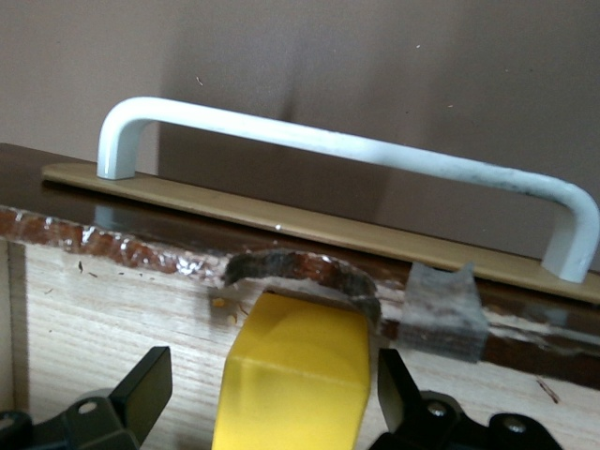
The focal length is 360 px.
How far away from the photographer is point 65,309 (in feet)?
0.605

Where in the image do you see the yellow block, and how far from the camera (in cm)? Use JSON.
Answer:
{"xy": [295, 376], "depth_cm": 11.9}

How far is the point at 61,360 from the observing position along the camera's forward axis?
0.193 meters

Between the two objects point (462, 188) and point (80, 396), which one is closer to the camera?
point (80, 396)

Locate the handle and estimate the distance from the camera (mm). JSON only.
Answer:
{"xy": [356, 151], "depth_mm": 114}

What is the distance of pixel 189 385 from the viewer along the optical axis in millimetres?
187

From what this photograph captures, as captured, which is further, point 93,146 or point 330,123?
point 93,146

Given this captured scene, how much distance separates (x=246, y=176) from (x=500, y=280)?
201mm

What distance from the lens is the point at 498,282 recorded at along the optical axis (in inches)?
4.37

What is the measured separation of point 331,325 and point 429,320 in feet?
0.215

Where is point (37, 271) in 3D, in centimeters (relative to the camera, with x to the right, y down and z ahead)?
(-13.3, 2.3, 18.0)

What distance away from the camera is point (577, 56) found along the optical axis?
0.219 meters

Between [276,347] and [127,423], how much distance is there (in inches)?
2.05

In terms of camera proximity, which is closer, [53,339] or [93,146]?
[53,339]

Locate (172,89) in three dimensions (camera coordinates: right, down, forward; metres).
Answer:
(-0.094, -0.099, 0.262)

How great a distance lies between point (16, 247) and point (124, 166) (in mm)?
96

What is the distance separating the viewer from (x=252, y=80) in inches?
9.92

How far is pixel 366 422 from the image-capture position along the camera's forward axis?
0.179 m

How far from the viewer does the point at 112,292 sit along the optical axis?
17.8 centimetres
